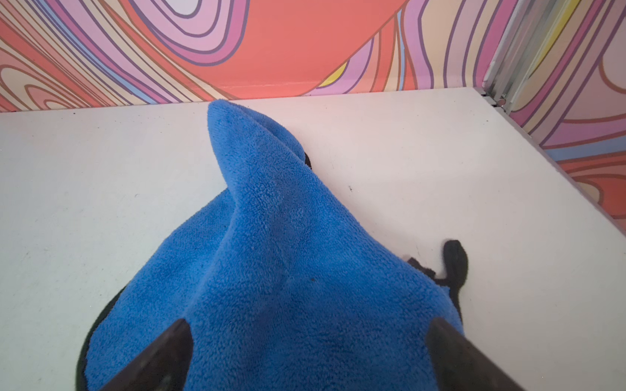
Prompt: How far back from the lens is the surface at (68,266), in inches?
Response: Estimated at 7.7 inches.

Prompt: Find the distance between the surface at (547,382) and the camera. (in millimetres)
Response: Approximately 143 millimetres.

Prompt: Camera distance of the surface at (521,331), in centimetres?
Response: Roughly 16.0 centimetres.

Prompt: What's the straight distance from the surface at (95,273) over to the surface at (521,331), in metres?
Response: Best guess: 0.300 metres.

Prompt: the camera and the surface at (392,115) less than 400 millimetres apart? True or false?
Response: True

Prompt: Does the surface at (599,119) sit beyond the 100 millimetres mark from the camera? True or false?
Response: True

